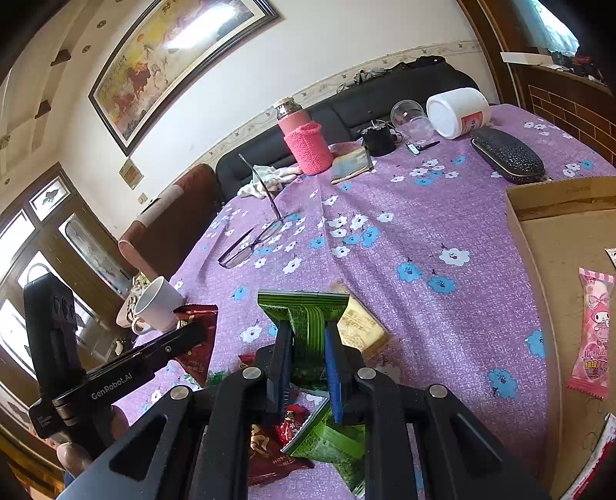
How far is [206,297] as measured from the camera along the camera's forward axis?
1.187 ft

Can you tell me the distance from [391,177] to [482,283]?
23.8 centimetres

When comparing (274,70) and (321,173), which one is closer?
(321,173)

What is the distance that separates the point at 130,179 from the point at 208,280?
2.422 meters

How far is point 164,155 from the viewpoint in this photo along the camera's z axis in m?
1.691

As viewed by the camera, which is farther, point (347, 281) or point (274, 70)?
point (274, 70)

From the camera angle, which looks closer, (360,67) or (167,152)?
(360,67)

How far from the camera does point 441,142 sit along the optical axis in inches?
12.85

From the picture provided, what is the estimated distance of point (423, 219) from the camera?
0.231 metres

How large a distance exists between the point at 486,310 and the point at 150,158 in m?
2.463

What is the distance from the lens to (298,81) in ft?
4.019

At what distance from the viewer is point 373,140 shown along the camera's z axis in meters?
0.400

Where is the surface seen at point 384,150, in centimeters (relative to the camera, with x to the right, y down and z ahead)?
(15.5, -22.4, 40.3)

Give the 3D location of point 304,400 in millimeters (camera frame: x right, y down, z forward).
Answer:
(0, 106, 164)

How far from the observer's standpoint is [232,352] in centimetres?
24.4

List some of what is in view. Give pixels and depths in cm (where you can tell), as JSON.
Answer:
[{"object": "box", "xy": [554, 231]}, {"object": "green snack packet", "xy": [308, 323], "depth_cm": 11.4}, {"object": "pink packet", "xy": [593, 335]}]

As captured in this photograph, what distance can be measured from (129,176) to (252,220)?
2.358 meters

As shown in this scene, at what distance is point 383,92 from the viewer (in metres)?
1.029
